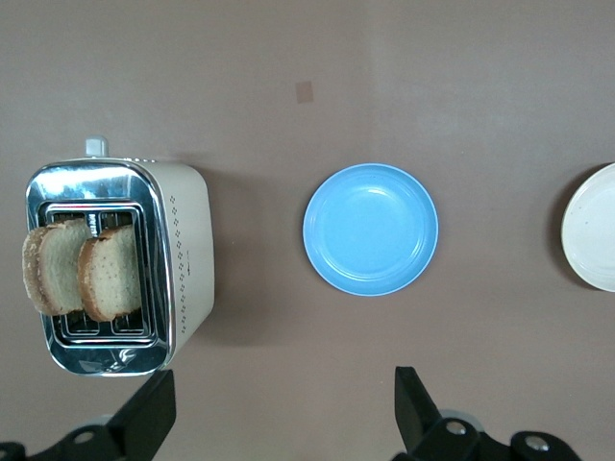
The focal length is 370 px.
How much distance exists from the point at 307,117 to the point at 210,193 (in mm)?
186

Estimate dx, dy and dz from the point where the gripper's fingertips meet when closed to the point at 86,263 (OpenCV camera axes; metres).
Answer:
(-0.211, -0.034, 0.200)

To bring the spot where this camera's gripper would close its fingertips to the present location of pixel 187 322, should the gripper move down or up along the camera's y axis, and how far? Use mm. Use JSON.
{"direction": "down", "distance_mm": 47}

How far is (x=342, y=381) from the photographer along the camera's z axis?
2.020ft

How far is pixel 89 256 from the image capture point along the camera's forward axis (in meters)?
0.366

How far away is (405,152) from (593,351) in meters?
0.445

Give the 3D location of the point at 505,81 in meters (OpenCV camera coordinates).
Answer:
(0.281, -0.221, 0.532)

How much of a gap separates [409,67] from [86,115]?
484 millimetres

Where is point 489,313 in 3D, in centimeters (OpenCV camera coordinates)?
(28.5, 12.6, 58.9)

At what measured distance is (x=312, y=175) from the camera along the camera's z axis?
561 millimetres

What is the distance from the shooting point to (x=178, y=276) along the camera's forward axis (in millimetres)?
432

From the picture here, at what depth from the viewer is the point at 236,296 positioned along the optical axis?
59.6 cm

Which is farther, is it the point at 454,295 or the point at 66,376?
the point at 66,376

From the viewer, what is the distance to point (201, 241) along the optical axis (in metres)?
0.510

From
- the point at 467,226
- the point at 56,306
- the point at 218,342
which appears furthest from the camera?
the point at 218,342

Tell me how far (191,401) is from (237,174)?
0.393m

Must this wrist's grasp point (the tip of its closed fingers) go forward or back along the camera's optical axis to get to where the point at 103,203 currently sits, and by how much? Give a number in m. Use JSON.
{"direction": "forward", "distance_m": 0.229}

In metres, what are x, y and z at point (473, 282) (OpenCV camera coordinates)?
(0.255, 0.076, 0.582)

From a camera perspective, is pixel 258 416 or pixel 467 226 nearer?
pixel 467 226

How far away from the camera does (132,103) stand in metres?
0.551

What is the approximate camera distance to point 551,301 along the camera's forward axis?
583 mm

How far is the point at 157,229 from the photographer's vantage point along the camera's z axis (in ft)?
1.310

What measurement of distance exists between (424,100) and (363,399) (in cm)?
48.3

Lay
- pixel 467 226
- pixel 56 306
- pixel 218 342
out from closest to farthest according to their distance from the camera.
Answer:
pixel 56 306 → pixel 467 226 → pixel 218 342

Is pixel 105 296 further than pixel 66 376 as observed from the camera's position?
No

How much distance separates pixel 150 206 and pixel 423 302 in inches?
16.60

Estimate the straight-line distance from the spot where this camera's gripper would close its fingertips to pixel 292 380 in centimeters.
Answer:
48.9
